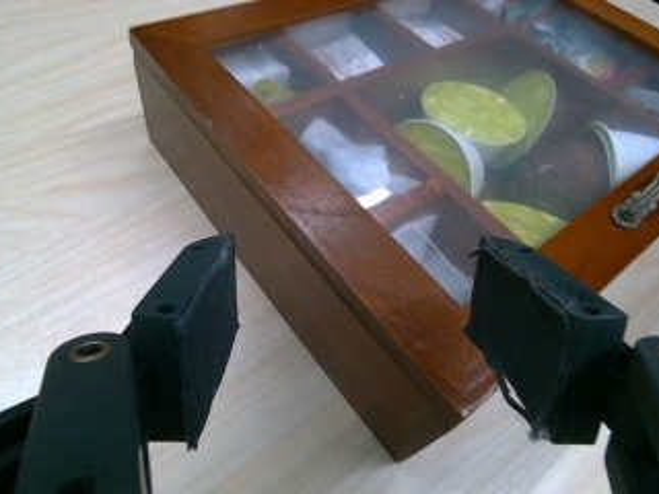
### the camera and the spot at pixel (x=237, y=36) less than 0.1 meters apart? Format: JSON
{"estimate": false}

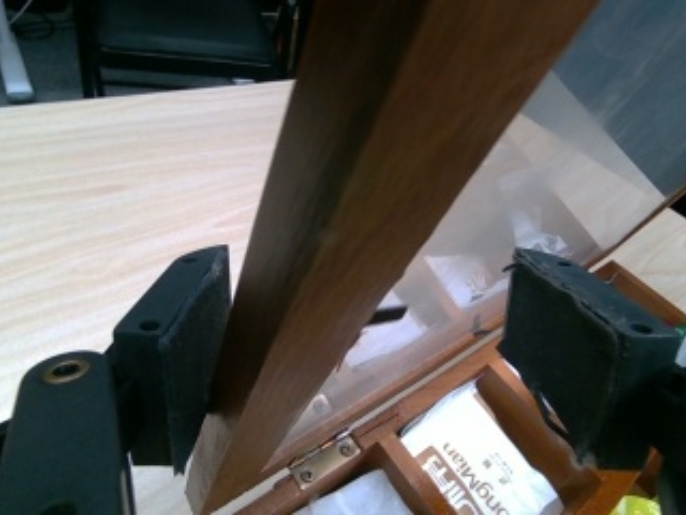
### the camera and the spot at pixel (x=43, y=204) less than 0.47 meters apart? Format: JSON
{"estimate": true}

